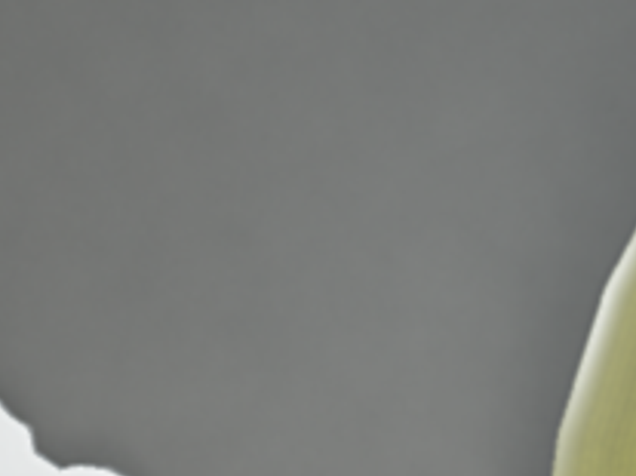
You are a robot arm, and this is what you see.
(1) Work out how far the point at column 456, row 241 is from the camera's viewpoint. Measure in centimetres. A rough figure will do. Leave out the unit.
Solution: 15
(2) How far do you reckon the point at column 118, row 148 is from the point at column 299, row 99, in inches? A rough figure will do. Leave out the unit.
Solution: 1
